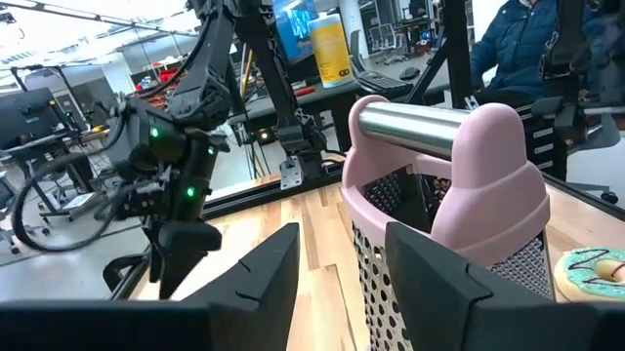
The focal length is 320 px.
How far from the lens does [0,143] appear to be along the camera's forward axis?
128.29 inches

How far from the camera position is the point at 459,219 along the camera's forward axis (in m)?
0.135

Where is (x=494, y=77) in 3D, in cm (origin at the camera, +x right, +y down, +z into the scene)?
(86.9, -49.0, 152.2)

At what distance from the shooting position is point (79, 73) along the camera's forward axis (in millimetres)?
4425

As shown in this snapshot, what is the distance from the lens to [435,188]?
0.237 meters

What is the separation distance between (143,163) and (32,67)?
5.446m

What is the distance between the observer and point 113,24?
4383 mm

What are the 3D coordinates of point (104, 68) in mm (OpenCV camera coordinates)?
(-3028, -1582, 4509)

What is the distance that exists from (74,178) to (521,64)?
4.966m

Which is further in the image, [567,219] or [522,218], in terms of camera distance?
[567,219]

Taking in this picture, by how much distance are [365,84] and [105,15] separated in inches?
188.81

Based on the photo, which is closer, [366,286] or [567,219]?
[366,286]

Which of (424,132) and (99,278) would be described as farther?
(99,278)

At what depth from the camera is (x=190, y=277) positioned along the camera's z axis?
548 millimetres

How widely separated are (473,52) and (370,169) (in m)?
1.697

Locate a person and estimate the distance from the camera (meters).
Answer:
(517, 49), 1.366 meters

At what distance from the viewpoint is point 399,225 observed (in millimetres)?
102

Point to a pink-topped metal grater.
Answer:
(440, 195)

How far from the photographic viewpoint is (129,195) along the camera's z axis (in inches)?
14.21
